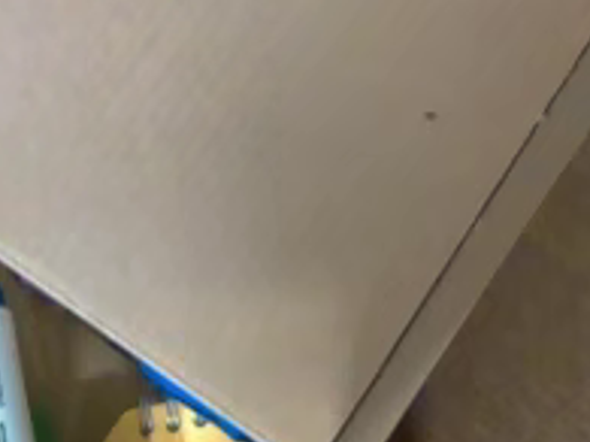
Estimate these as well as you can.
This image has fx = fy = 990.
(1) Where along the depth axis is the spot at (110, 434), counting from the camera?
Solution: 29.2 cm or so.
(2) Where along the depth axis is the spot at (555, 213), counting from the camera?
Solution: 28.6 cm or so.
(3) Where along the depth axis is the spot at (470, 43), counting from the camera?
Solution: 20.0 cm or so.
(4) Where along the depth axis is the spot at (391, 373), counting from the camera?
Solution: 18.7 cm or so.
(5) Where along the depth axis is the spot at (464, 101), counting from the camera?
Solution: 19.6 cm or so.
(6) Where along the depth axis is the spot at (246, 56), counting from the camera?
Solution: 21.6 cm or so.
